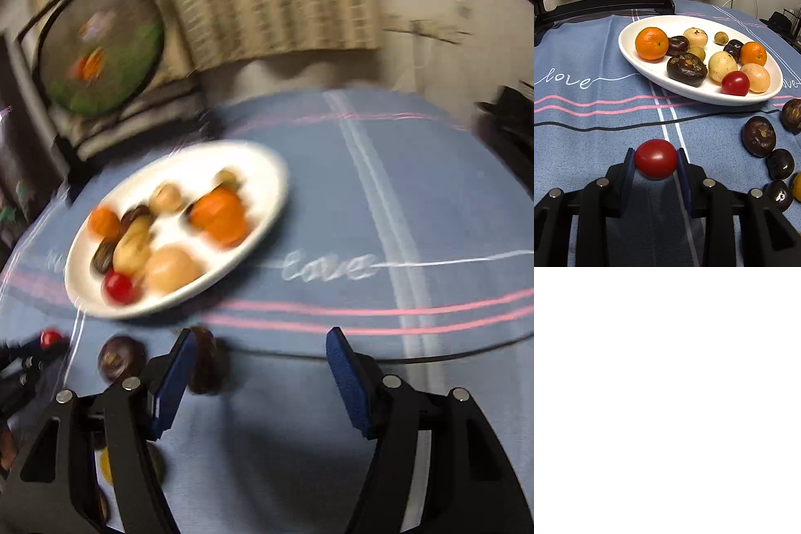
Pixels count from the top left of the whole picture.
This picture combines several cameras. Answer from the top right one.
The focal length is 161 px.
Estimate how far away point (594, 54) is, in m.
0.223
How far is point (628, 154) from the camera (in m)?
0.111
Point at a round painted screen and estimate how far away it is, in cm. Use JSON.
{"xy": [603, 6], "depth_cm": 32.5}
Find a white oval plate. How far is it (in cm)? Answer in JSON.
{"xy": [645, 68], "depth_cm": 15.1}
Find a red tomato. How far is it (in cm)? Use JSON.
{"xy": [656, 158], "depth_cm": 10.7}
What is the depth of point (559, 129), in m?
0.136
